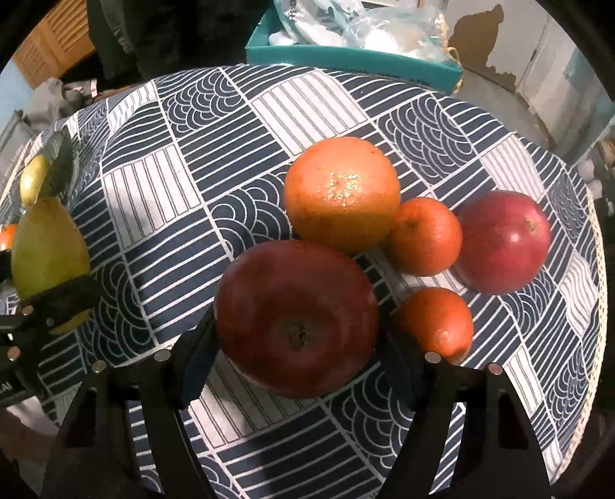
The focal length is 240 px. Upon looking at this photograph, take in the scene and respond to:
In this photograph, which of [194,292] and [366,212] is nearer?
[366,212]

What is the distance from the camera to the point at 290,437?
0.10m

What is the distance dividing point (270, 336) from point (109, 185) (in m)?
0.18

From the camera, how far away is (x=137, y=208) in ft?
0.49

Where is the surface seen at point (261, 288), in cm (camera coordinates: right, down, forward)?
(-1.3, 1.4, 8.2)

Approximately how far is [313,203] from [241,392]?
0.11 metres

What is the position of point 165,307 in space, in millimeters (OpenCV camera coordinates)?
(-85, 38, 132)

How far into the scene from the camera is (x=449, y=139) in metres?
0.16

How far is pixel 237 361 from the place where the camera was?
83 mm

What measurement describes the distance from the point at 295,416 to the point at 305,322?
0.08 m

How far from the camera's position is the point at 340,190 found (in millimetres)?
103

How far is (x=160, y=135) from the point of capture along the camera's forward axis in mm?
169

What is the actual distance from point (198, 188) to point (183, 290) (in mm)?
73

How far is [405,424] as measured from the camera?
10.2cm

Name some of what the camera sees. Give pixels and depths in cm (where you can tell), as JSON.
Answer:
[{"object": "mandarin", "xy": [424, 236], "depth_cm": 10.8}, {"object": "smaller red apple", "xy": [503, 242]}, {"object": "slatted wooden door", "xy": [50, 53]}, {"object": "big red apple", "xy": [295, 318], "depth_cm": 7.8}, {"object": "large orange", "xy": [342, 192], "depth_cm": 10.3}]

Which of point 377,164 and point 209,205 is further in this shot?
point 209,205

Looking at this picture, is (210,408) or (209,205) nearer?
(210,408)

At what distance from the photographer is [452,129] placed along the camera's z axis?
156 millimetres
